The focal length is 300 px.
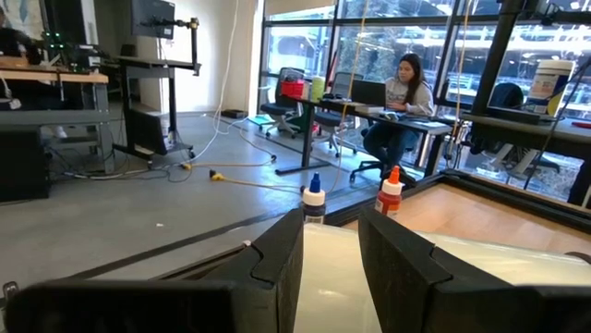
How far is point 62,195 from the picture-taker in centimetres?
229.0

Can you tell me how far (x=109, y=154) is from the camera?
276.0cm

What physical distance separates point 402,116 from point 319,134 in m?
2.102

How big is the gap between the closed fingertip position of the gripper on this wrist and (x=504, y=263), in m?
0.091

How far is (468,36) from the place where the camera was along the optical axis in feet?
10.269

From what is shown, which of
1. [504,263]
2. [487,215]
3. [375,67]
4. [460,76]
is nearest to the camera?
[504,263]

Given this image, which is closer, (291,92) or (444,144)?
(444,144)

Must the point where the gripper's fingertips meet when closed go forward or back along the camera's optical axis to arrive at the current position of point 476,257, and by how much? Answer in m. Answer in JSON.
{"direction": "forward", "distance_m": 0.030}

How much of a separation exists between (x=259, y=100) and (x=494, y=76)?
15.046ft

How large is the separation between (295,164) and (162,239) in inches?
74.78

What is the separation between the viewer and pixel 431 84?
3.467 m

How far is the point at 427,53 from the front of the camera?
343.3cm

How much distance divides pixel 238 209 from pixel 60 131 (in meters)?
1.976

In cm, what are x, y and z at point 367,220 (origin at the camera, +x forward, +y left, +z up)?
(9.4, -2.2, -1.6)

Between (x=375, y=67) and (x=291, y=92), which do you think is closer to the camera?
(x=291, y=92)

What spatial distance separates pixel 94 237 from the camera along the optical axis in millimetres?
1859

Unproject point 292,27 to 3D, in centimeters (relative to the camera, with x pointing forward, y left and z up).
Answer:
(462.7, 9.3, 220.8)

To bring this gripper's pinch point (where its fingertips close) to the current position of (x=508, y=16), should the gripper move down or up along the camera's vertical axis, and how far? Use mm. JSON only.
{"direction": "up", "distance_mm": 495}

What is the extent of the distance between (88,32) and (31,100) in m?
1.004

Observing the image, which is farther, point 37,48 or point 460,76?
point 460,76

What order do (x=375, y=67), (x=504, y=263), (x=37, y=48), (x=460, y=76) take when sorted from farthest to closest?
(x=375, y=67) → (x=460, y=76) → (x=37, y=48) → (x=504, y=263)

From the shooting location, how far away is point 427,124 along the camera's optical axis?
6.700ft

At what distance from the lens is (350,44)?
3977mm

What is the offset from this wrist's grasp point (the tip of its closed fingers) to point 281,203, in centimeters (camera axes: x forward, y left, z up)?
(245.0, 15.6, -27.3)

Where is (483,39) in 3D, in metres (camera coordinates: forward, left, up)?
(3.043, -1.903, 1.338)

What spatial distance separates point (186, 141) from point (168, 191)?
59.97 inches

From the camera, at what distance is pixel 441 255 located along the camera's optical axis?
6.8 cm
